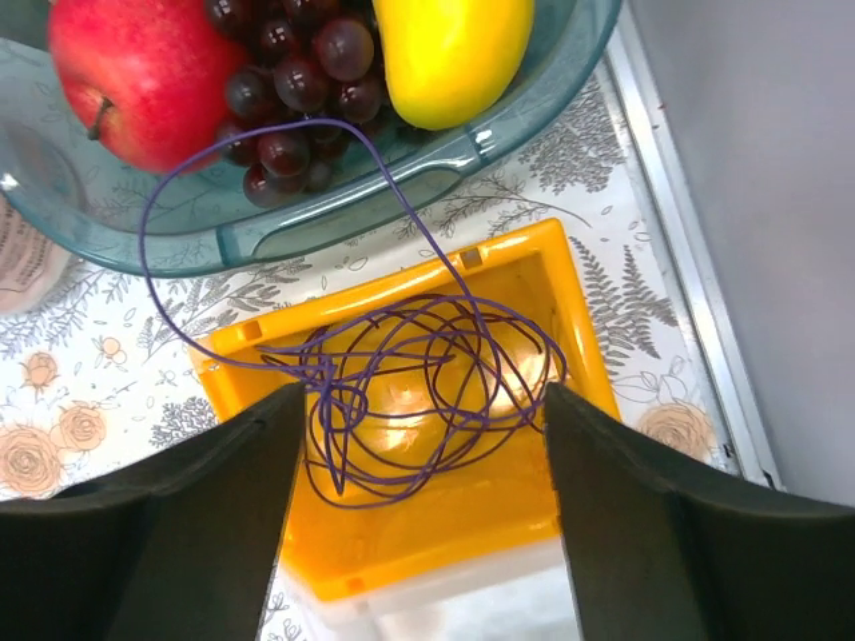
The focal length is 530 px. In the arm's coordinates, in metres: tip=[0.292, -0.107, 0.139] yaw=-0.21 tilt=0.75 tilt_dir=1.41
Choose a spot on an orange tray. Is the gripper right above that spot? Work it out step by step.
Orange tray: pixel (488, 506)
Where the gripper would land: (438, 336)
Gap right in the picture ≈ 0.024 m
Gap up in the picture ≈ -0.070 m
Picture right, in the arm's axes = (cos(yaw), sin(yaw)) = (cos(-0.21), sin(-0.21)) = (0.978, -0.208)
Picture up, in the arm's axes = (-sin(yaw), cos(yaw)) = (0.208, 0.978)
Move = gap right × picture right + gap up × picture up = 0.024 × (0.978, -0.208) + (-0.070) × (0.208, 0.978) = (0.009, -0.073) m
Goal = tip + move = (0.292, -0.107) + (0.009, -0.073) = (0.301, -0.180) m
Length of the move = √(0.009² + (-0.073)²) = 0.074 m
Lined up (within 0.02 m)? 0.074 ≥ 0.02, so no
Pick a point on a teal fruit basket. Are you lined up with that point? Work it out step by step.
Teal fruit basket: pixel (206, 230)
Where the gripper would land: (438, 336)
Gap right in the picture ≈ -0.083 m
Gap up in the picture ≈ 0.050 m
Picture right, in the arm's axes = (cos(yaw), sin(yaw)) = (cos(-0.21), sin(-0.21)) = (0.978, -0.208)
Picture up, in the arm's axes = (-sin(yaw), cos(yaw)) = (0.208, 0.978)
Move = gap right × picture right + gap up × picture up = -0.083 × (0.978, -0.208) + 0.050 × (0.208, 0.978) = (-0.071, 0.066) m
Goal = tip + move = (0.292, -0.107) + (-0.071, 0.066) = (0.221, -0.041) m
Length of the move = √((-0.071)² + 0.066²) = 0.097 m
Lined up (within 0.02 m)? 0.097 ≥ 0.02, so no
